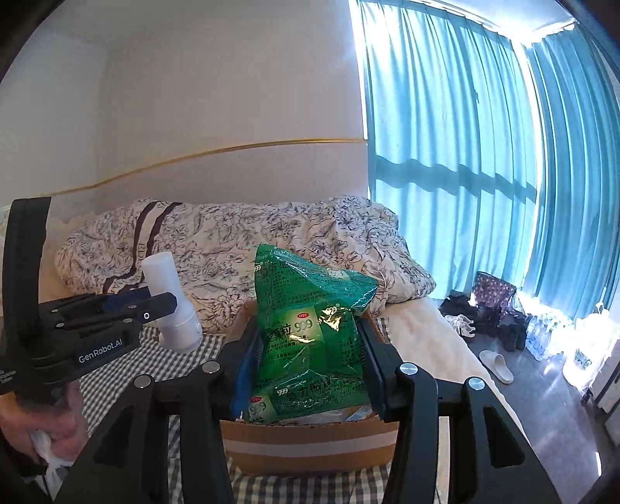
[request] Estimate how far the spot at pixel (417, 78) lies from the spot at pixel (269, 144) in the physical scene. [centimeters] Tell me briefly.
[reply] I'd say 104.9 centimetres.
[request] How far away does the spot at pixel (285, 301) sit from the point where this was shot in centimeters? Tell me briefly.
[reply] 10.3 centimetres.
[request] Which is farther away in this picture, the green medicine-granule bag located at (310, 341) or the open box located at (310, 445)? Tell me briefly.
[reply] The open box is deeper.
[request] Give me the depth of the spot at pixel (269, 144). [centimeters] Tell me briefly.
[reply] It's 121.0 centimetres away.
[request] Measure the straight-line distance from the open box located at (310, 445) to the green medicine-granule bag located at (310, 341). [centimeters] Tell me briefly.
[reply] approx 18.2 centimetres
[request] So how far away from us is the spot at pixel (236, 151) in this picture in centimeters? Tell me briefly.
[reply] It's 121.9 centimetres away.
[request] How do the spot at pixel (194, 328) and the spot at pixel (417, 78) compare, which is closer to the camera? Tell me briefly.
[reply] the spot at pixel (194, 328)
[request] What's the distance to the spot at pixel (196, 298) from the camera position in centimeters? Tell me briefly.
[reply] Close to 61.3 centimetres.
